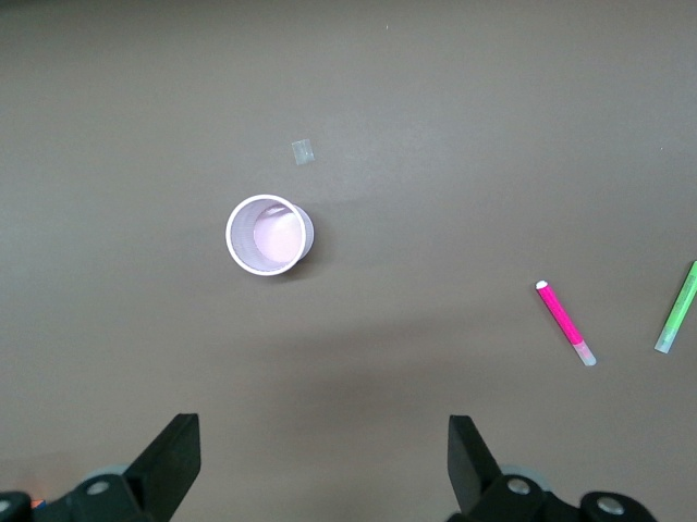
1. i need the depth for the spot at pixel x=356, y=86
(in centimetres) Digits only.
53.2
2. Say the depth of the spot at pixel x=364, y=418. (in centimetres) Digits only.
57.6
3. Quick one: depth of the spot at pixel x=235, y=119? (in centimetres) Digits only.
53.9
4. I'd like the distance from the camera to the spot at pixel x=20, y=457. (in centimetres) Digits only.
59.4
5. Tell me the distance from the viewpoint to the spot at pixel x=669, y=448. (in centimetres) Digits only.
57.1
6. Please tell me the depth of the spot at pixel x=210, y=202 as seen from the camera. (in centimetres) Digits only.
55.1
